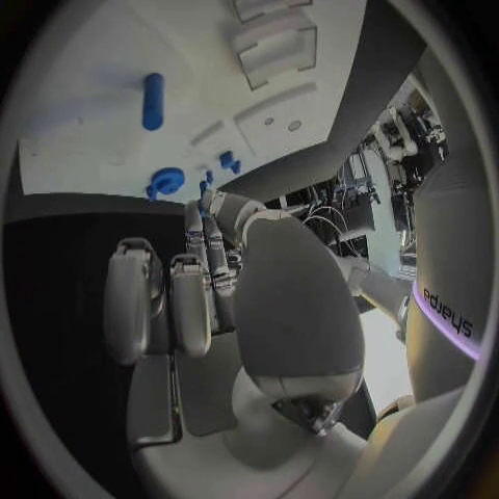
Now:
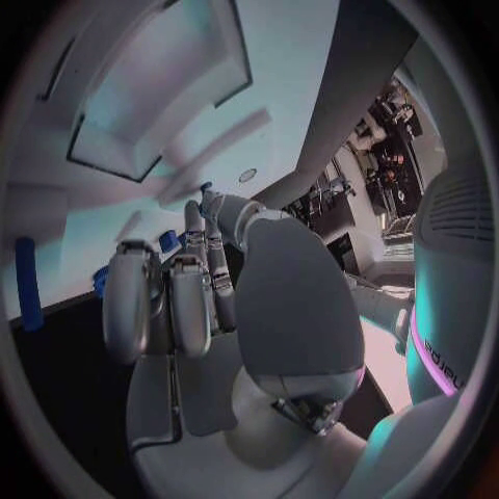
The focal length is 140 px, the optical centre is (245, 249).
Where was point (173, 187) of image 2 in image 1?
[250, 111]
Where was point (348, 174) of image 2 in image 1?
[375, 177]
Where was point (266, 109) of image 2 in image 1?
[315, 83]
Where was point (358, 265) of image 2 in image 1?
hidden
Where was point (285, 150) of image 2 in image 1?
[321, 117]
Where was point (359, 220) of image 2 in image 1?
[379, 229]
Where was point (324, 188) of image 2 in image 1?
[350, 185]
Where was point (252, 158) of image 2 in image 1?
[300, 113]
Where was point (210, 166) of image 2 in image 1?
[276, 106]
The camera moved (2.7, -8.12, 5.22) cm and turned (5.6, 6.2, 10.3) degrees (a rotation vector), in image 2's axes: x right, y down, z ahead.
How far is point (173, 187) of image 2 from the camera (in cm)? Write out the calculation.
Match in image 1: (250, 111)
Lens distortion: too large to triangulate
Estimated depth ≈ 10.5 cm
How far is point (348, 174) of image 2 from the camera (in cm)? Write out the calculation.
Match in image 1: (375, 177)
Lens distortion: too large to triangulate
Estimated depth ≈ 231.5 cm
